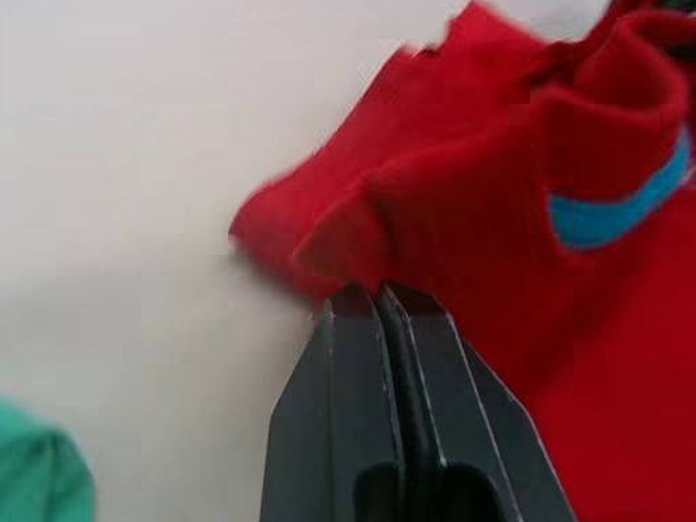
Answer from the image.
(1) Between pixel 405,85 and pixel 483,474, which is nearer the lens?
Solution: pixel 483,474
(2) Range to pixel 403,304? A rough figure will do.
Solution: 3 inches
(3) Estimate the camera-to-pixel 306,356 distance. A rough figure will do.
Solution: 3 inches
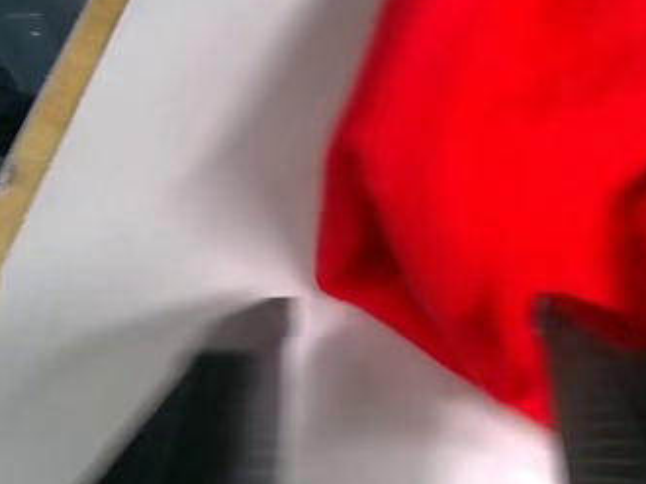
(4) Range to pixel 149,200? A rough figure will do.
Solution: 4 inches
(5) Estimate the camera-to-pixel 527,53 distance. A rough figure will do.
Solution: 5 inches
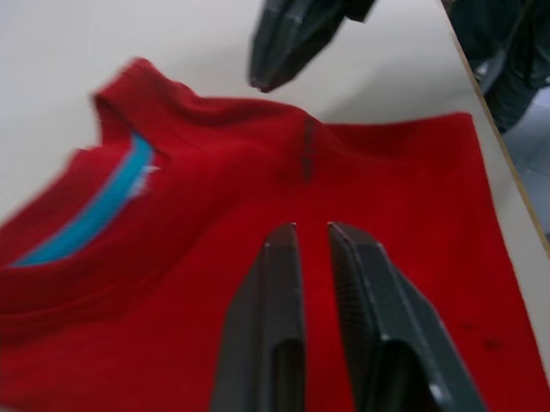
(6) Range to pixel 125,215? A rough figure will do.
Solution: 6 inches
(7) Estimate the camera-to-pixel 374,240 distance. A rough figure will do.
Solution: 3 inches
